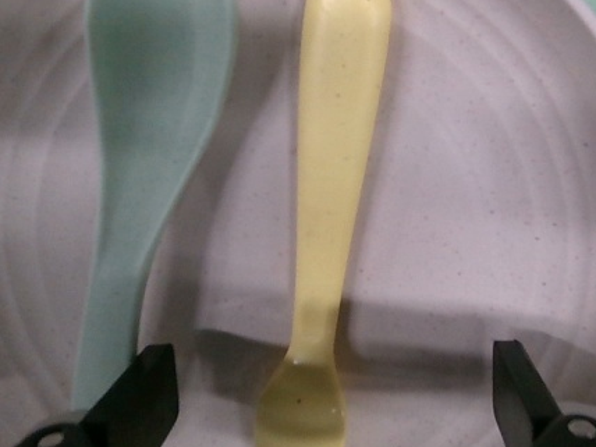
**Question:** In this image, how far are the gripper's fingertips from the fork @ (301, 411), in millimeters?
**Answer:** 21 millimeters.

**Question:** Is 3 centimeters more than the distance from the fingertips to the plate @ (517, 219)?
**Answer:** No.

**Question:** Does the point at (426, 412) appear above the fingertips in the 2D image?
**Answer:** No.

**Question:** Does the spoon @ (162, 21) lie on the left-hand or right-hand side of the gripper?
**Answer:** Left.

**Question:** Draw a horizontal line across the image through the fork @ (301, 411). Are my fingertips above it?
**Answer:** Yes.

